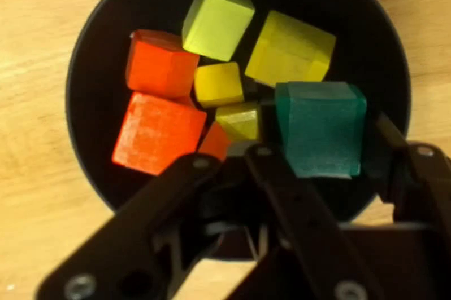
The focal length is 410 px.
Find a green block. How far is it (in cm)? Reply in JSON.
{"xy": [320, 107], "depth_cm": 15.7}
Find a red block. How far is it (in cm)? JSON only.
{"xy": [161, 128], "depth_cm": 21.3}
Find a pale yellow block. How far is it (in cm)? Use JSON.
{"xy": [237, 115], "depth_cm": 24.1}
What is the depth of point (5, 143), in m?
0.276
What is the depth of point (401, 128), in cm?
20.8
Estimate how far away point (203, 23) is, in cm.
21.2
